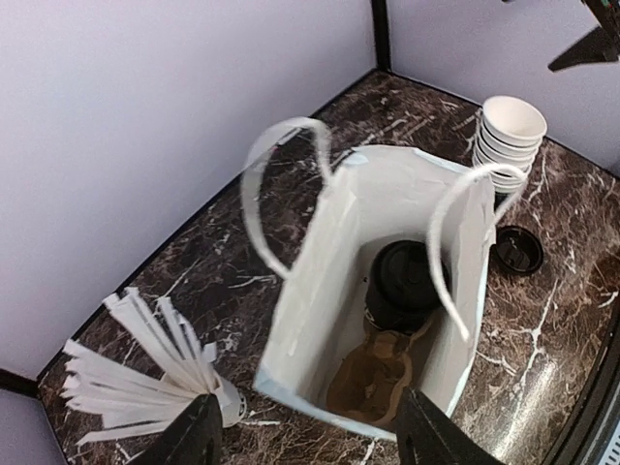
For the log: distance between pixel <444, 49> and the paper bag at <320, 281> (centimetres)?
72

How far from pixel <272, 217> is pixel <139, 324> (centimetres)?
33

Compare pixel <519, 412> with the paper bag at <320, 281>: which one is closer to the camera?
paper bag at <320, 281>

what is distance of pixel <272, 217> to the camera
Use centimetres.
59

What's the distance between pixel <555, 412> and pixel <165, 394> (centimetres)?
50

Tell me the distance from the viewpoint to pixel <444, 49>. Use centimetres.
68

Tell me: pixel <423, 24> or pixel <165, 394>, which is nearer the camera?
pixel <165, 394>

